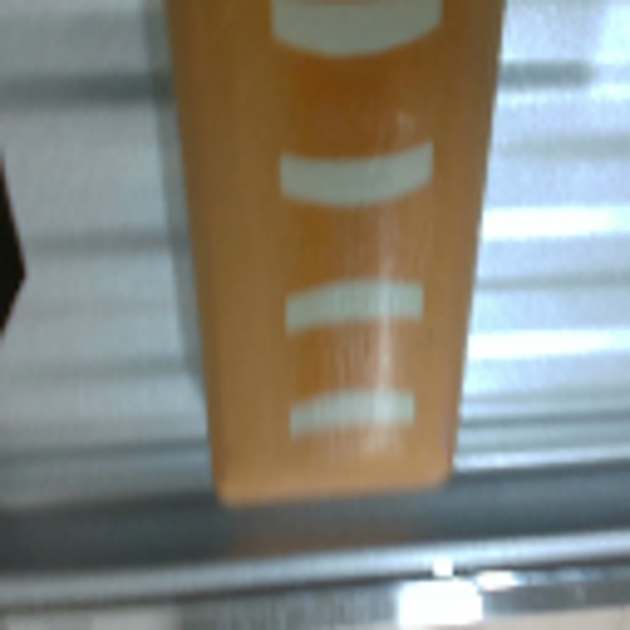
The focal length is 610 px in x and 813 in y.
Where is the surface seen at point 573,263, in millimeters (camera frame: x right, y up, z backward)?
(51, 8, -122)

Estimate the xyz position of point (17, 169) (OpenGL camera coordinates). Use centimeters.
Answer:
(-5.2, 1.9, -10.7)

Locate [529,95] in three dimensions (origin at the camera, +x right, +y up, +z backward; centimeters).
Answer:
(3.8, 2.9, -10.9)

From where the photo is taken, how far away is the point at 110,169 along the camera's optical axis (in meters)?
0.108

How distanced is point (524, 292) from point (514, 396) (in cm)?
1.8

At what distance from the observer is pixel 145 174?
0.109 metres

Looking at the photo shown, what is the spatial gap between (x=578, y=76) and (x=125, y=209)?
0.083 meters

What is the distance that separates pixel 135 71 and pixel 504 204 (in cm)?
6.9

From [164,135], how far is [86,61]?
0.015 m

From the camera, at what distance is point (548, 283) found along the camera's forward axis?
0.403 feet

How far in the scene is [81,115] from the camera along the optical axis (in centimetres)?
10.5

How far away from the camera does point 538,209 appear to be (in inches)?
4.61

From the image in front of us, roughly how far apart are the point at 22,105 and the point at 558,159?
9.5cm

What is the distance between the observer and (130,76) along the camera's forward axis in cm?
10.3

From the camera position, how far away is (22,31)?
0.100 meters

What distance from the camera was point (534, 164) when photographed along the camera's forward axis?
11.4cm

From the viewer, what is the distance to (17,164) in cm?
10.6

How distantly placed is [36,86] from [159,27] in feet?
0.072
